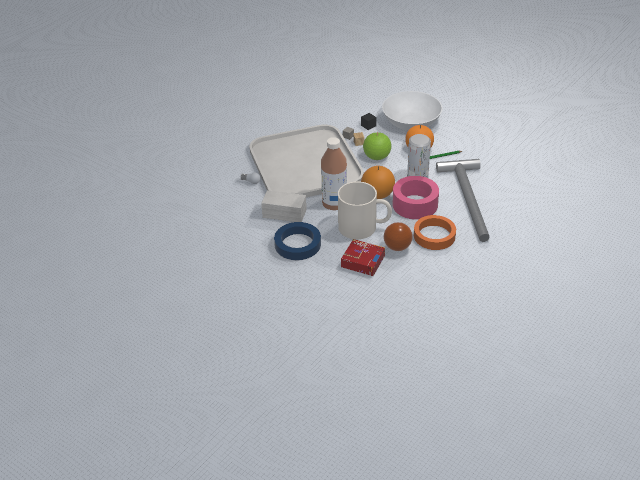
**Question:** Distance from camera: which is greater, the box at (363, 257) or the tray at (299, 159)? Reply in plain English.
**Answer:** The tray is deeper.

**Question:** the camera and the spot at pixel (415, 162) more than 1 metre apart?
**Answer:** yes

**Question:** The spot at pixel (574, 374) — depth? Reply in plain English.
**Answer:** The depth is 1.75 metres.

